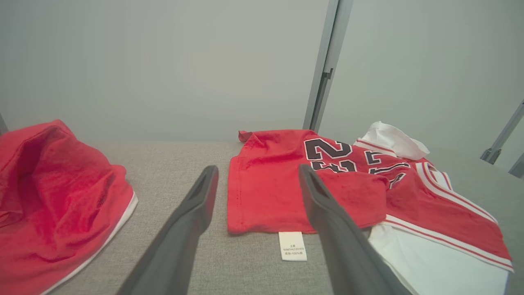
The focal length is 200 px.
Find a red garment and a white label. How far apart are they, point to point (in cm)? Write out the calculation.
Red garment: at (66, 191), depth: about 20.7 cm
White label: at (292, 240), depth: about 21.2 cm
Gap in the image plane: about 24.8 cm
Depth gap = 21.2 - 20.7 = 0.5 cm
Straight-line distance = sqrt(gap in the image plane^2 + depth gap^2) = sqrt(24.8^2 + 0.5^2) = 24.8 cm
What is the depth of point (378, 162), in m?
0.32
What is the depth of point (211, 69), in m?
0.59
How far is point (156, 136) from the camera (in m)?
0.66
